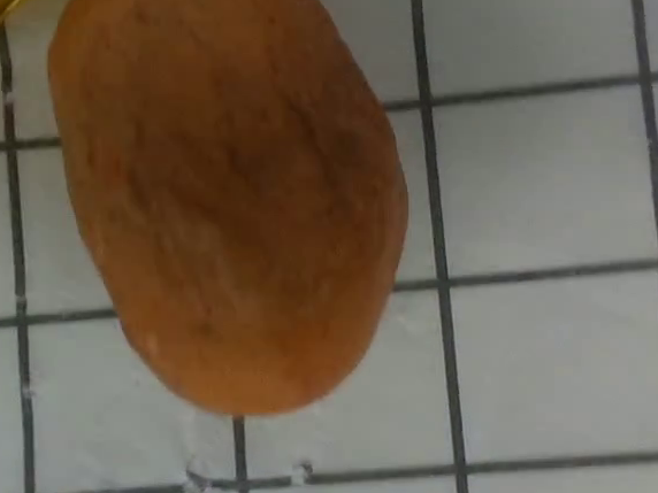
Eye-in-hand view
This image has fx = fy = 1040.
(1) How far is the spot at (x=403, y=448) from me, looking through this camera?
a. 94 cm b. 11 cm c. 23 cm d. 46 cm
Solution: c
(2) Which one is closer up, the spot at (x=234, y=253) or the spot at (x=593, y=394)?
a. the spot at (x=593, y=394) b. the spot at (x=234, y=253)
Solution: b
(3) Along the viewing direction, how far away is the spot at (x=644, y=156)?
a. 44 cm b. 24 cm
Solution: b
